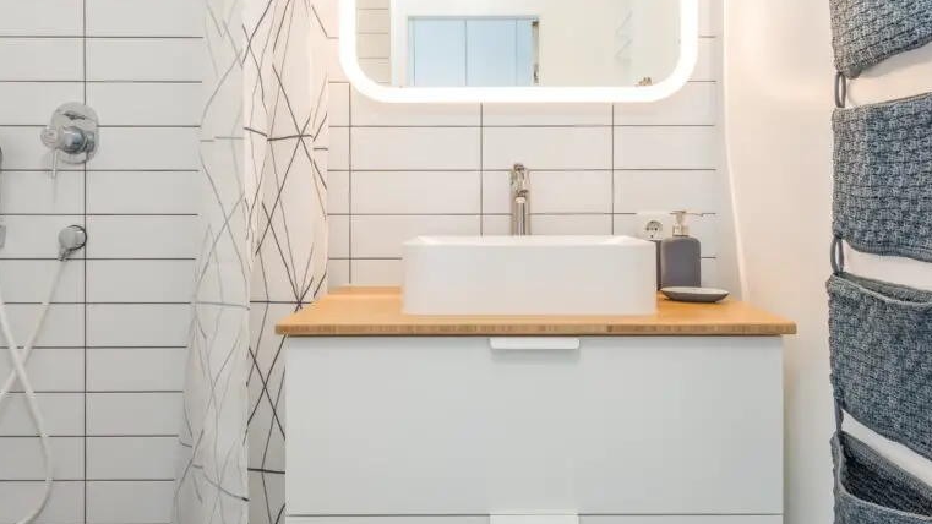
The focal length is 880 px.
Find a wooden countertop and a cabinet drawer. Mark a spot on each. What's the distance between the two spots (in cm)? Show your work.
Wooden countertop: pixel (393, 320), depth: about 147.3 cm
Cabinet drawer: pixel (534, 427), depth: about 145.4 cm
Offset in the image plane: about 29.3 cm
Depth offset = 147.3 - 145.4 = 1.9 cm
Total distance = sqrt(offset in the image plane^2 + depth offset^2) = sqrt(29.3^2 + 1.9^2) = 29.4 cm
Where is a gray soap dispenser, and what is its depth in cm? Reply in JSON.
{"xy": [680, 256], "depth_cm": 178.6}
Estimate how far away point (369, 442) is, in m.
1.448
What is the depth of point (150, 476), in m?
1.948
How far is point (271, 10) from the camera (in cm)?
163.5
